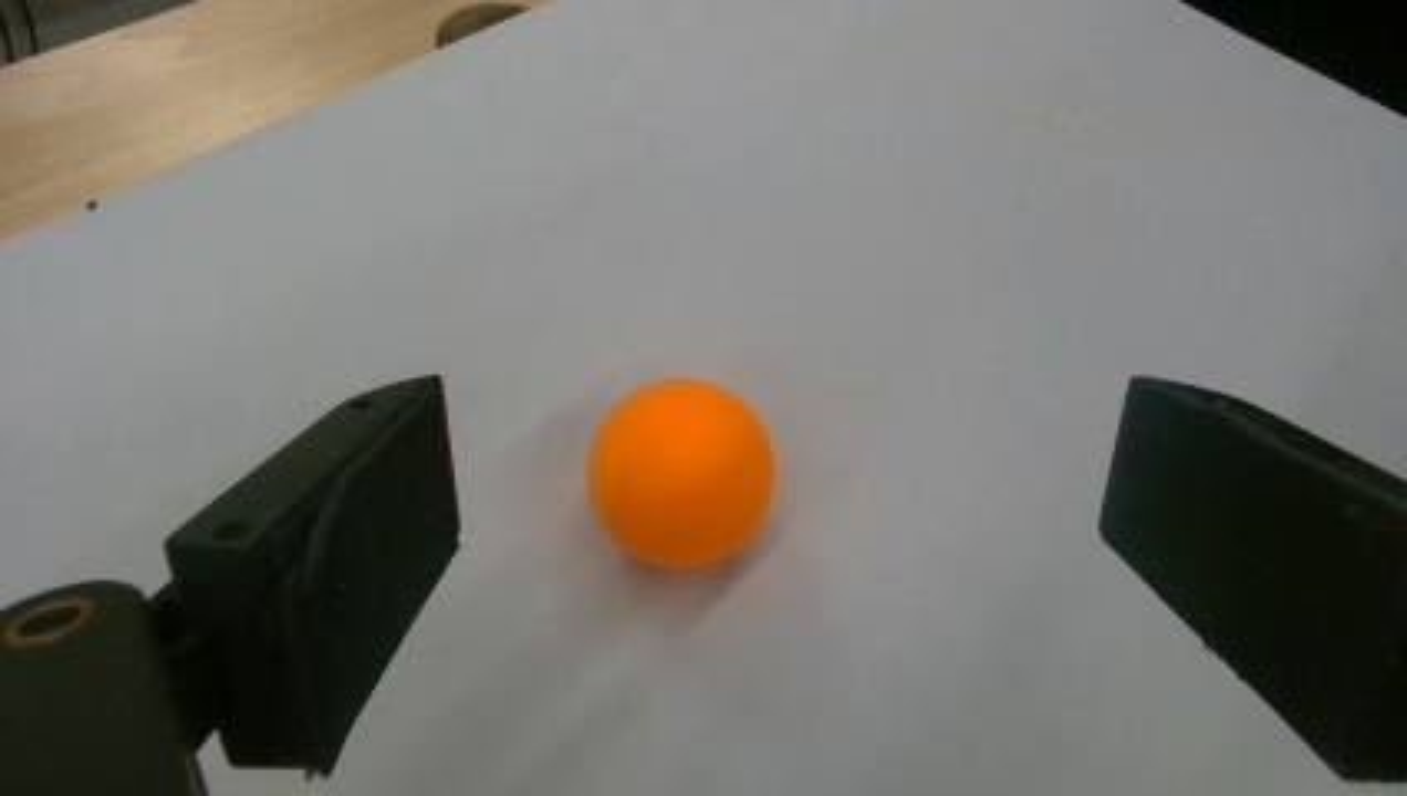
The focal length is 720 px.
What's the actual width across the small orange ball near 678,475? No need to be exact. roughly 4 centimetres
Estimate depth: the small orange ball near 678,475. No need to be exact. About 14 centimetres from the camera.
